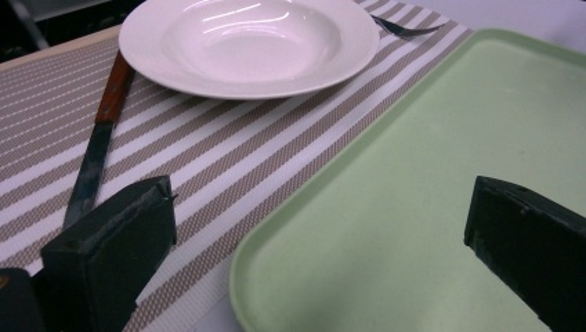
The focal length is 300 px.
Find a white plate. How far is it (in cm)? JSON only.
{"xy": [219, 49], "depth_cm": 28.0}
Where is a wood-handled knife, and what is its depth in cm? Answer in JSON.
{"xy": [82, 199], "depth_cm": 17.4}
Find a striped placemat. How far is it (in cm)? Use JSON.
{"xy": [238, 151], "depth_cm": 20.7}
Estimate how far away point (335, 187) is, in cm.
18.7
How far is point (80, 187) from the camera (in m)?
0.179
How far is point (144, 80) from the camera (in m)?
0.252
